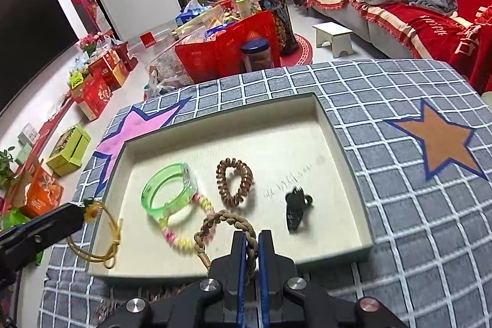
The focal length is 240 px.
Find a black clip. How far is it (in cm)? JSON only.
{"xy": [297, 207], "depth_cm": 21.3}
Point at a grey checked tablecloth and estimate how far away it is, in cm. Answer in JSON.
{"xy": [429, 225], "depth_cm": 18.2}
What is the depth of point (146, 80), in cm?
204.3
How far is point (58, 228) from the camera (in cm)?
11.1
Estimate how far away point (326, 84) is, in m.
0.357
